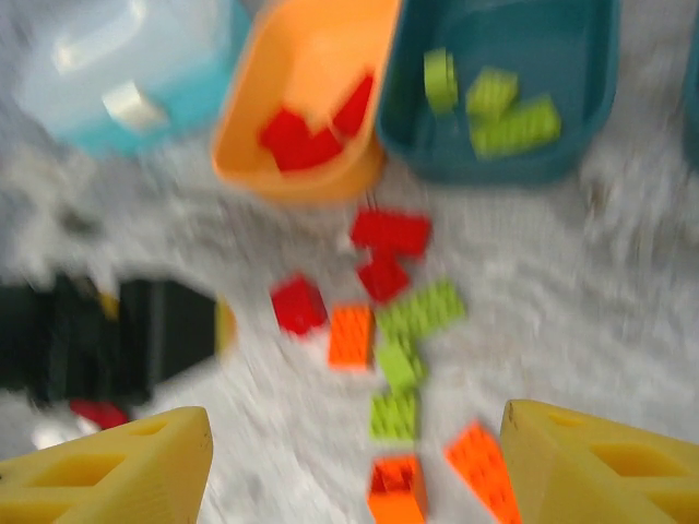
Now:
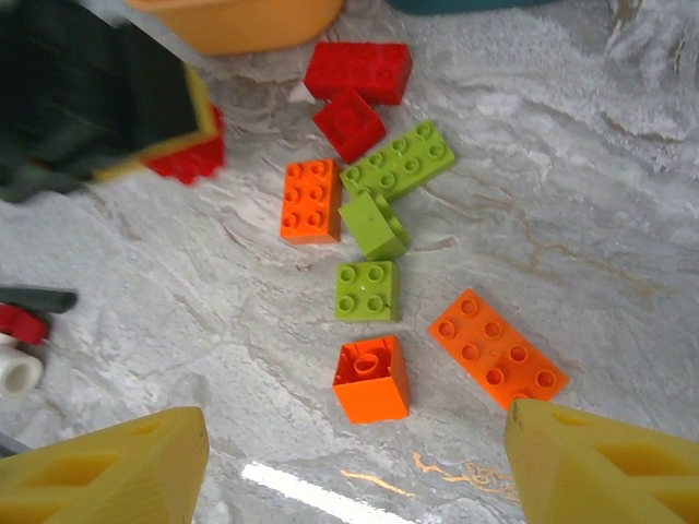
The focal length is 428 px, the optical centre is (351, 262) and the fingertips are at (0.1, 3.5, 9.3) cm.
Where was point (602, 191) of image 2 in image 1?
[581, 347]
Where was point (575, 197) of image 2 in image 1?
[560, 349]
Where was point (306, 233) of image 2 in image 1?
[346, 363]
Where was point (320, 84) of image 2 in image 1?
[361, 240]
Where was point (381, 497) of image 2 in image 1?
out of view
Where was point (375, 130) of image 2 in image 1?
[403, 283]
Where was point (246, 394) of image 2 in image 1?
[293, 495]
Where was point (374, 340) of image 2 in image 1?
[399, 458]
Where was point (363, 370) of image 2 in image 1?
[390, 484]
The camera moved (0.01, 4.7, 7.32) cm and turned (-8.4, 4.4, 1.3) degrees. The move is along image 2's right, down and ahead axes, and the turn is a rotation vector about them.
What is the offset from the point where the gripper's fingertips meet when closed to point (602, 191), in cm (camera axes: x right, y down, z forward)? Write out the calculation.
Same point in image 1: (581, 347)
Lens distortion: small
Without the rotation = (581, 347) rotated by (8.4, -4.4, -1.3) degrees = (538, 277)
Shift in y = 277 - 191 = 86 px
Pixels from centre = 277 - 262 = 15 px
Depth = (focal length * move down - pixels from centre * move ahead) / shift = (428 * 4.7 - 15 * 7.32) / 86 = (2011.6 - 109.8) / 86 = 1901.8 / 86 = 22.1 cm
Right of the camera = (x - centre x) * depth / focal length = (602 - 351) * 22.1 / 428 = 13.0 cm
Down from the camera = (y - centre y) * depth / focal length = (191 - 262) * 22.1 / 428 = -3.7 cm
Offset = (right, down, depth) - fingertips = (13.0, -3.7, 22.1) - (0.1, 3.5, 9.3) = (12.9, -7.2, 12.8) cm
Between the fingers? no
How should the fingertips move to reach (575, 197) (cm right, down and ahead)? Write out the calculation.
Same point in image 1: (560, 349)
Lens distortion: small
Without the rotation = (560, 349) rotated by (8.4, -4.4, -1.3) degrees = (519, 279)
Shift in y = 279 - 197 = 82 px
Pixels from centre = 279 - 262 = 17 px
Depth = (focal length * move down - pixels from centre * move ahead) / shift = (428 * 4.7 - 17 * 7.32) / 82 = (2011.6 - 124.44) / 82 = 1887.16 / 82 = 23.0 cm
Right of the camera ≈ 12.2 cm
Down from the camera ≈ -3.6 cm
Offset = (right, down, depth) - fingertips = (12.2, -3.6, 23.0) - (0.1, 3.5, 9.3) = (12.1, -7.1, 13.7) cm
Between the fingers? no
